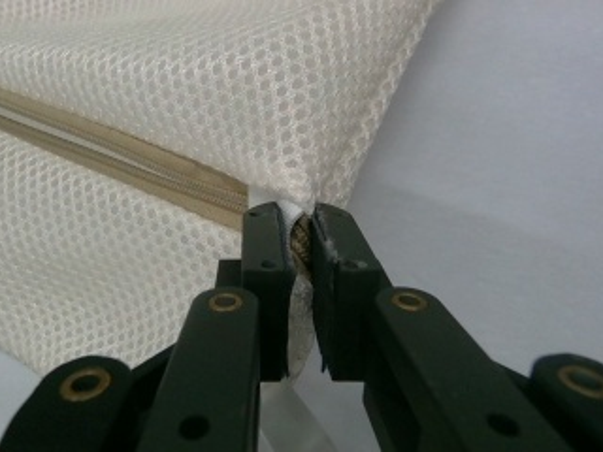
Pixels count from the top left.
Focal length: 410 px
Pixel (536, 145) is how far from the camera?
=> 6 inches
Depth of pixel (571, 161) from the viewer?
=> 6 inches
I want to know how far pixel (570, 274) is from the camera.
=> 5 inches
How far into the scene is pixel (40, 289), counting from the camera?
=> 5 inches
Need to know the nearer one: pixel (338, 142) or pixel (23, 162).
=> pixel (338, 142)
